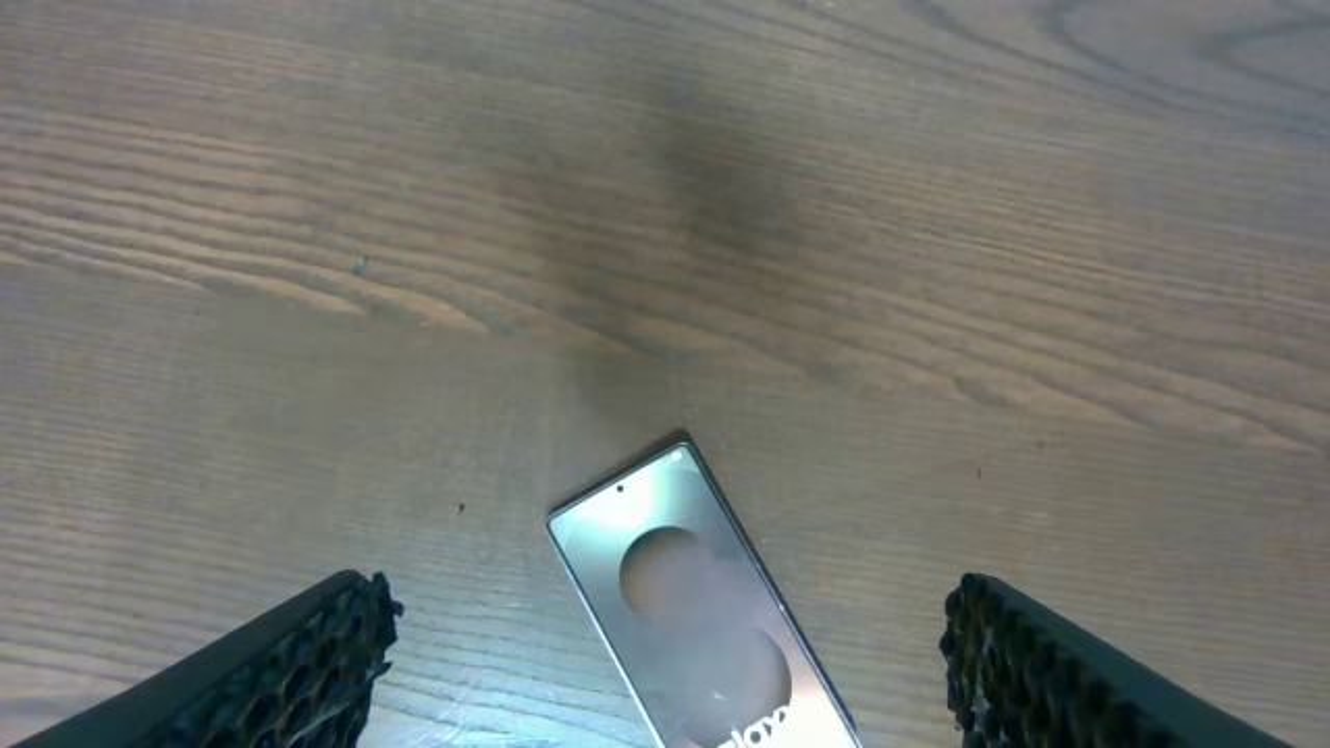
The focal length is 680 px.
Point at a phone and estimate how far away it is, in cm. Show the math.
Location: (732, 688)
Edges: (623, 674), (775, 588)
Span in pixels = √((775 − 623)² + (674 − 588)²) = 175 px
Actual span ≈ 8.0 cm
Depth = focal length × actual span / span in pixels = 680 × 8.0 / 175 = 31.1 cm
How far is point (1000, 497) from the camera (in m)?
0.341
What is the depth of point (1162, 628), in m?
0.335
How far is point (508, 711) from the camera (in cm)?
29.8
